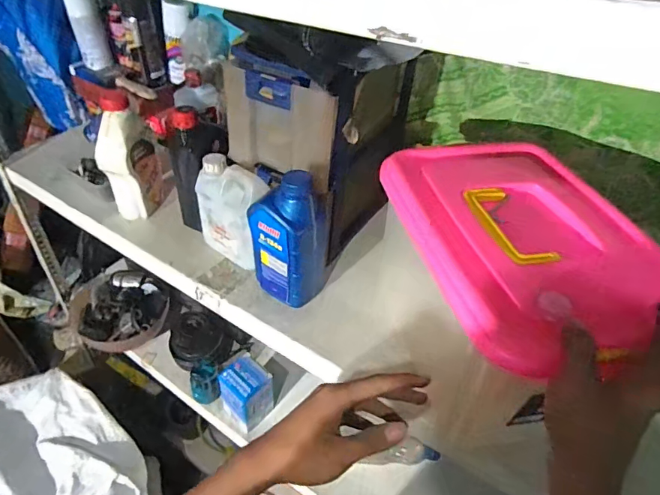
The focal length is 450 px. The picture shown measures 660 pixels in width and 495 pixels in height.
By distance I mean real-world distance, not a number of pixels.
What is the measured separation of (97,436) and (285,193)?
0.820 m

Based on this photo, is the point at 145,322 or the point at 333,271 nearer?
the point at 333,271

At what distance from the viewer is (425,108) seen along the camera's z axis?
781mm

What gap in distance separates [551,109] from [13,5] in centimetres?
110.7

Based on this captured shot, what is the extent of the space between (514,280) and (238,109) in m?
0.429

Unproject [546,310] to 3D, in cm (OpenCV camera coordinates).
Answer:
(18.5, 5.4, 40.4)

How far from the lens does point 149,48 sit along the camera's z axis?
89.6 cm

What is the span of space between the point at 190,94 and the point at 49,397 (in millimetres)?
815

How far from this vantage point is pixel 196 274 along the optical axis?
723mm

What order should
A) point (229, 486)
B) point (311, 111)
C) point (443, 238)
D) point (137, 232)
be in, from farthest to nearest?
1. point (137, 232)
2. point (311, 111)
3. point (443, 238)
4. point (229, 486)

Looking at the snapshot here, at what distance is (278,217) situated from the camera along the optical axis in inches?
22.90

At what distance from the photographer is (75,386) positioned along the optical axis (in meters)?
1.058

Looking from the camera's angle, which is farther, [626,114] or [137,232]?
[137,232]

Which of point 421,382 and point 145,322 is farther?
point 145,322

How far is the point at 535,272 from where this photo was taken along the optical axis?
0.442 m

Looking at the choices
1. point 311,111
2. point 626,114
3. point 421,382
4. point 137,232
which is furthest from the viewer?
point 137,232

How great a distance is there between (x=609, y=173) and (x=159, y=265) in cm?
73.0

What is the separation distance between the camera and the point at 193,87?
816mm

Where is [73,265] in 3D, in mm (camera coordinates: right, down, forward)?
(-771, 55, 1282)

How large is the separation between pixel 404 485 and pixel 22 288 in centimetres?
122.6

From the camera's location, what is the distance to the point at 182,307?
1.152 metres

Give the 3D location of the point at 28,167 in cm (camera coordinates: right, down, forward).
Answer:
(-63.8, -16.9, 89.5)

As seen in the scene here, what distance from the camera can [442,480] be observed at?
904 millimetres
